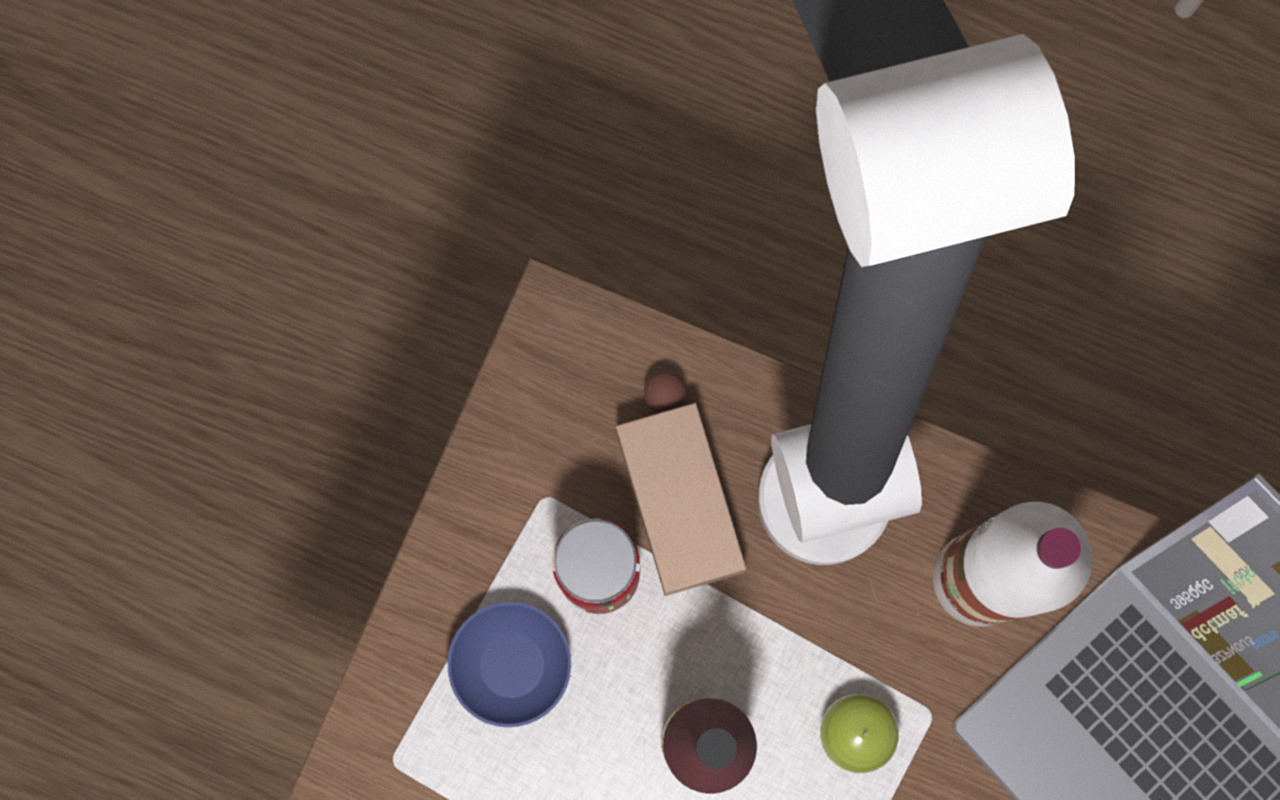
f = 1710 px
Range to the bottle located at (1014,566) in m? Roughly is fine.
Approximately 1.3 m.
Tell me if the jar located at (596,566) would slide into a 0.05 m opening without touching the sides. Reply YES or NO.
NO
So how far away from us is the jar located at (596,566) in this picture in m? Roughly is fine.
Depth: 1.5 m.
